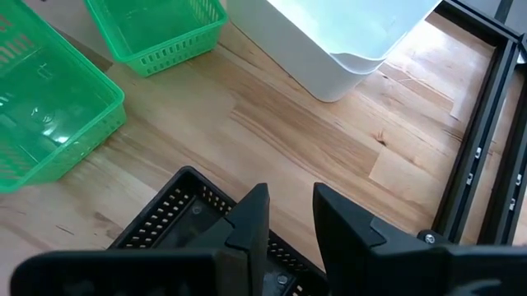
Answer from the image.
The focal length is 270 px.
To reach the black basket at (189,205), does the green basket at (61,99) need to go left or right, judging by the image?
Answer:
right
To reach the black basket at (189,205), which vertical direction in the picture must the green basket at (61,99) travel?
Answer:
down
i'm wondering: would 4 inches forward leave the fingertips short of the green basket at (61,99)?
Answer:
yes
